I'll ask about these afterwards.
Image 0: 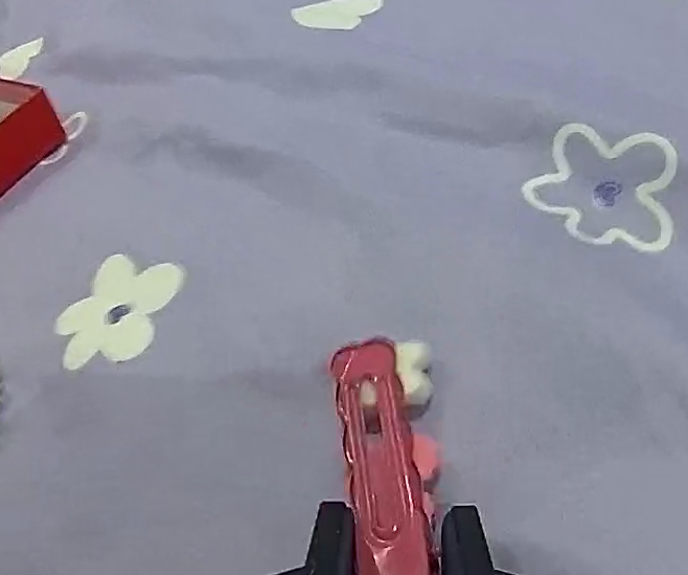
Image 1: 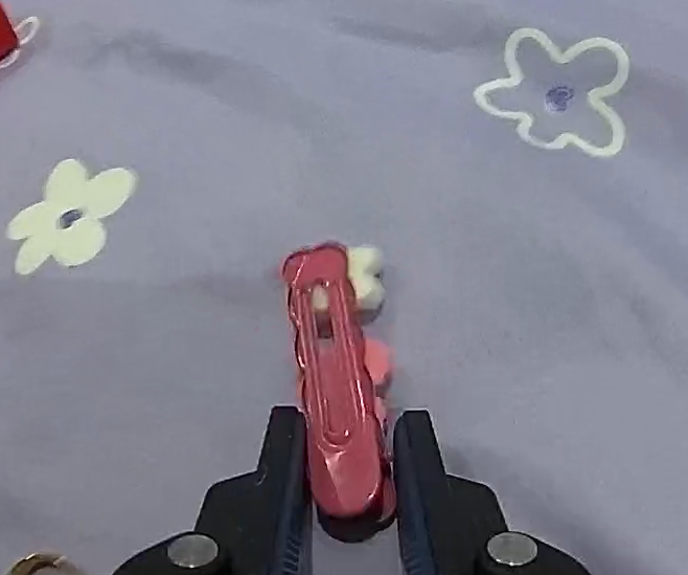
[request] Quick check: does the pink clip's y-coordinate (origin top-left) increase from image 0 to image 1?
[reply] no
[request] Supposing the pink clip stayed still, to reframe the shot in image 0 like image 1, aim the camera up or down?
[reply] down
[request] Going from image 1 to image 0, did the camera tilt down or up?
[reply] up
